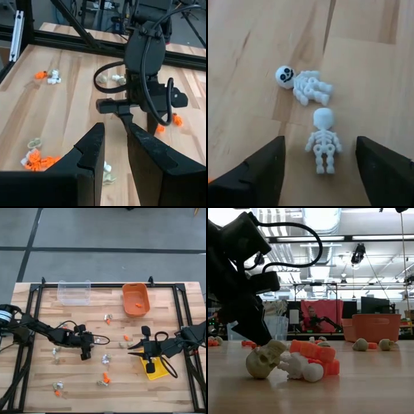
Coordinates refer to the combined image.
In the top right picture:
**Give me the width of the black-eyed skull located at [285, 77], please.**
roughly 0.010 m

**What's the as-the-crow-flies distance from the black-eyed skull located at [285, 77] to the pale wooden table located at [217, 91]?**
roughly 0.048 m

